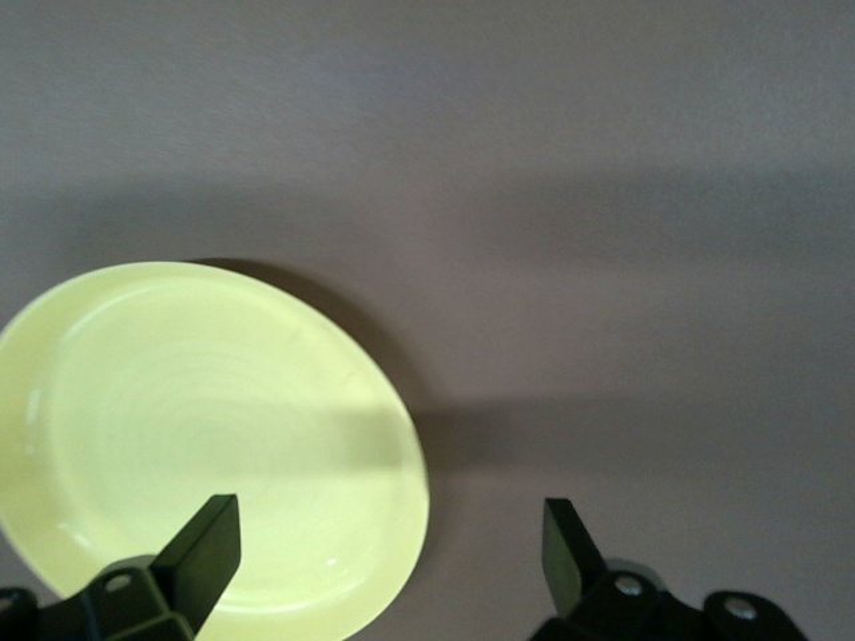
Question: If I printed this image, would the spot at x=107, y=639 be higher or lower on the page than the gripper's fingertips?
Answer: The spot at x=107, y=639 is lower in the image.

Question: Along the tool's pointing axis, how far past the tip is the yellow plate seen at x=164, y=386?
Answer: 4.6cm or so.

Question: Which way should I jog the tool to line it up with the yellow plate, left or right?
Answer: From what I can see, left.

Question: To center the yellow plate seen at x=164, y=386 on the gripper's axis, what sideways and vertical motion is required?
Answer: Move the gripper 9.5cm to the left and 2.9cm up.

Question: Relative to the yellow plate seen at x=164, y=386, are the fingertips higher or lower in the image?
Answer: The fingertips are lower in the image.

